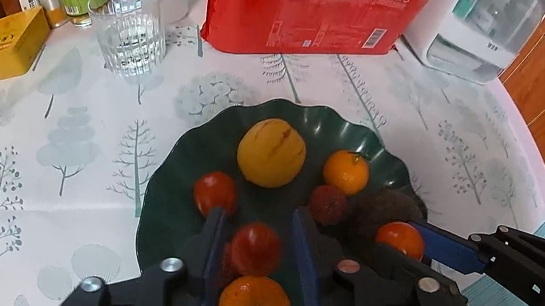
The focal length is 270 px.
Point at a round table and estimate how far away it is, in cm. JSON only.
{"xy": [38, 114], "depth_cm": 22.6}
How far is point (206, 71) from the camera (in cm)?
28.9
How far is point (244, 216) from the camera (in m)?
0.207
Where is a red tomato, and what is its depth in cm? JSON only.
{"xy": [255, 248], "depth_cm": 15.6}
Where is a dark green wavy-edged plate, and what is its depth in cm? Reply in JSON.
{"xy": [179, 201], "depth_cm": 19.3}
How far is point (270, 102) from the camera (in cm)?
24.3
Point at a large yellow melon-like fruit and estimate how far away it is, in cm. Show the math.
Location: (272, 152)
Edge pixels: (247, 180), (293, 128)
Apparent size = √((293 − 247)² + (180 − 128)²) = 69 px
Real size ≈ 5.2 cm
Depth = focal length × real size ÷ apparent size = 270 × 5.2 ÷ 69 = 20.3 cm
